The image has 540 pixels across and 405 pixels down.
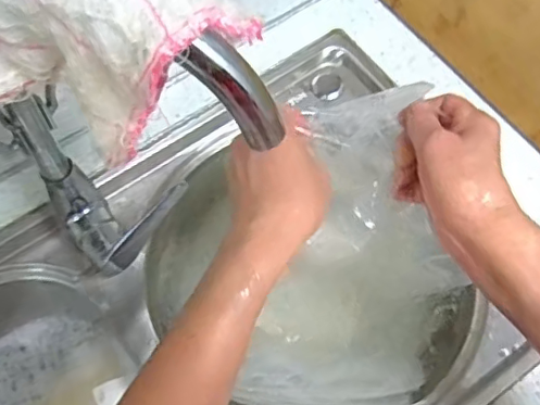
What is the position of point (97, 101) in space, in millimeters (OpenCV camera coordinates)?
(-93, -54, 330)

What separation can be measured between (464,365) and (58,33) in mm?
463

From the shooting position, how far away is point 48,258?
605 millimetres

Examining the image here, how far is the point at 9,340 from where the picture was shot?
26.85 inches

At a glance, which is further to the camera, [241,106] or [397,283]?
[397,283]

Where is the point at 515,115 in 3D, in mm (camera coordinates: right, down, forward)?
(255, -89, 654)

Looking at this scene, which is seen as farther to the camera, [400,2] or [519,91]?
[400,2]

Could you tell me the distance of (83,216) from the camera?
0.539m

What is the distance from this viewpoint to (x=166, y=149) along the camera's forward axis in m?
0.649

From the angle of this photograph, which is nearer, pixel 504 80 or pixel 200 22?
pixel 200 22

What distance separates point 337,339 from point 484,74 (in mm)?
316

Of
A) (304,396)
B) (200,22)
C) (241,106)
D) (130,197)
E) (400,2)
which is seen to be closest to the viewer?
(200,22)

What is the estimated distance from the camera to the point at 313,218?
38.2 cm

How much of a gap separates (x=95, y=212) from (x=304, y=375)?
0.254 meters

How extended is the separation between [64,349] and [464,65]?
54.0cm

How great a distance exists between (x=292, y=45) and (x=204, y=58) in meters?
0.427

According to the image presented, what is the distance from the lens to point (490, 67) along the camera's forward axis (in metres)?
0.648

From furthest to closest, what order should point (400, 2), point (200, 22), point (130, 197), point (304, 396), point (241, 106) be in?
point (400, 2)
point (130, 197)
point (304, 396)
point (241, 106)
point (200, 22)

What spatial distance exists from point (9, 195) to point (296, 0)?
36.8cm

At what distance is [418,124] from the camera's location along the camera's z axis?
0.430 meters

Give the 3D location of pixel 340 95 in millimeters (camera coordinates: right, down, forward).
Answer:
(78, -119, 697)

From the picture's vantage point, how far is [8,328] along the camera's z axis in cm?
68.8

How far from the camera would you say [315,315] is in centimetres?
63.0
